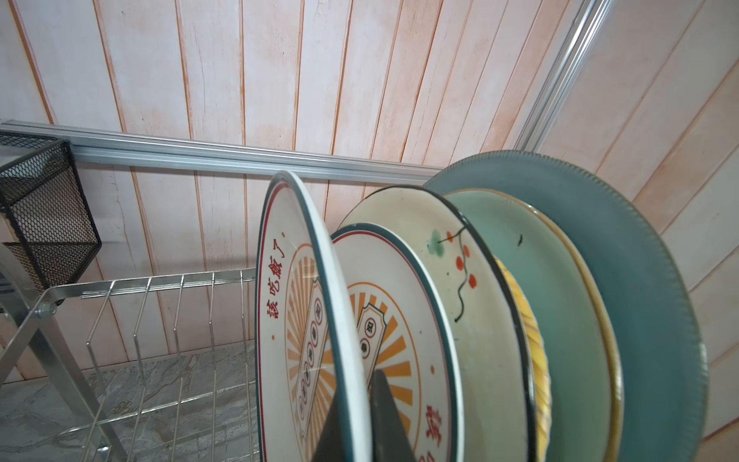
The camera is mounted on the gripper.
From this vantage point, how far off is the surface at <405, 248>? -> ~14 cm.
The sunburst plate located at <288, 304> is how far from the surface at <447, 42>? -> ~46 cm.
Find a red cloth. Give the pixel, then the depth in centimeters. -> This image doesn't seem to have a red cloth in it.
